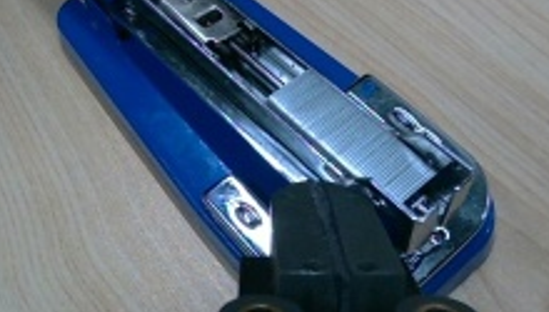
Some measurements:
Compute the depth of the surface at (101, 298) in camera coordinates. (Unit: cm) 12.6
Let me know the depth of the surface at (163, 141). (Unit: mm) 137
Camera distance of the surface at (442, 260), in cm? 11.4
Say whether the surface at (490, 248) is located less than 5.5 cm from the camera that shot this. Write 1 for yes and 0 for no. 0
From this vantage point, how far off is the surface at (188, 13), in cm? 13.2
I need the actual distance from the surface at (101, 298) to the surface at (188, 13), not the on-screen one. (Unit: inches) 2.8
